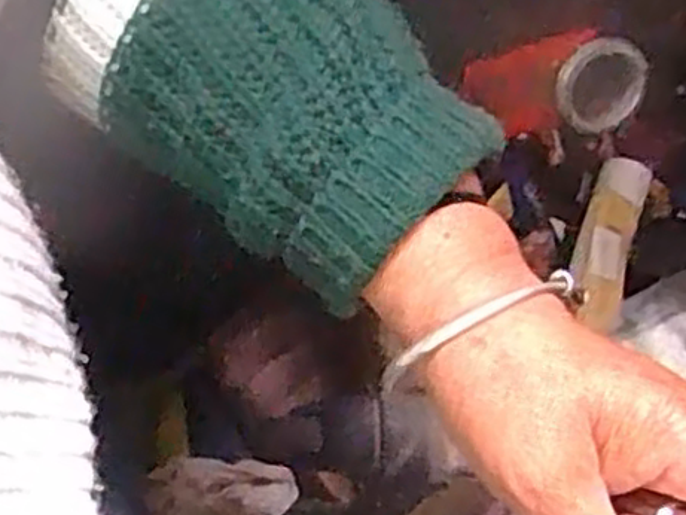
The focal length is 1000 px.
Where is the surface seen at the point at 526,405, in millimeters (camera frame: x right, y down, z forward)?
(48, 39, 260)

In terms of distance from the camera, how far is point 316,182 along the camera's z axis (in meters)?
0.291

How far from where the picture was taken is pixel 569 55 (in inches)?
30.13

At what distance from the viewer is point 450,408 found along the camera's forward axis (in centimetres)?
27.2

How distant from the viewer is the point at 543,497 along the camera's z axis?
10.05 inches

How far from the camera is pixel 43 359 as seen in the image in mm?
273

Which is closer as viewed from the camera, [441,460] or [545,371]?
[545,371]

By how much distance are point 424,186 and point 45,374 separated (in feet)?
0.390

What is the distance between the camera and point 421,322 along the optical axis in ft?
0.930

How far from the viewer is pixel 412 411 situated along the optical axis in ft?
1.579

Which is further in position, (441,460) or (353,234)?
(441,460)

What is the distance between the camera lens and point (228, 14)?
0.976ft

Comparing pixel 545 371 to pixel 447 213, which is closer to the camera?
pixel 545 371

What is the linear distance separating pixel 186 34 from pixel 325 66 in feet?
0.139

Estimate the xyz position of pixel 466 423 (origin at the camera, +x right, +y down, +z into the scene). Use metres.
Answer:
(0.033, 0.045, 0.268)

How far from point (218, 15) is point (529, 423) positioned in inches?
5.80

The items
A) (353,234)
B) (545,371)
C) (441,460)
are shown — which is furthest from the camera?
(441,460)

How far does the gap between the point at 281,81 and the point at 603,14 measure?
51.4 cm

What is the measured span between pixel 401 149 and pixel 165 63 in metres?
0.076

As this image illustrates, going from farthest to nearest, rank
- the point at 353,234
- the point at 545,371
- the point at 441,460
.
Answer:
1. the point at 441,460
2. the point at 353,234
3. the point at 545,371

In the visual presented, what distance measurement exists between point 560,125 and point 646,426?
563 mm

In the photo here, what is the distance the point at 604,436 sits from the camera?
0.840 ft

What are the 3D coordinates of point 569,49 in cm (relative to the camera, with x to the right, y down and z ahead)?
(16.9, -15.4, 76.4)
